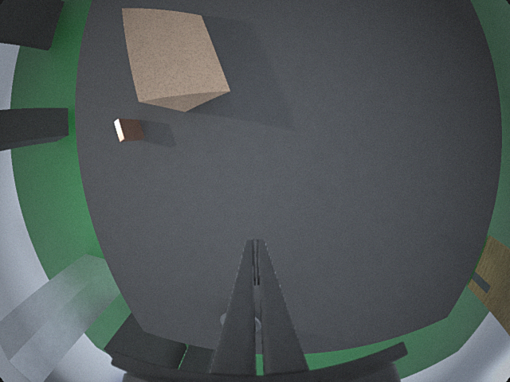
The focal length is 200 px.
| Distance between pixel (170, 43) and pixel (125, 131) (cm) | 14.4 |
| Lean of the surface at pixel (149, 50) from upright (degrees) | 34 |
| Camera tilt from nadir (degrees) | 16 |
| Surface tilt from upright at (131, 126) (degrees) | 0 |
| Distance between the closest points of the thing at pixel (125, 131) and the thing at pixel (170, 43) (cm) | 8.6 |
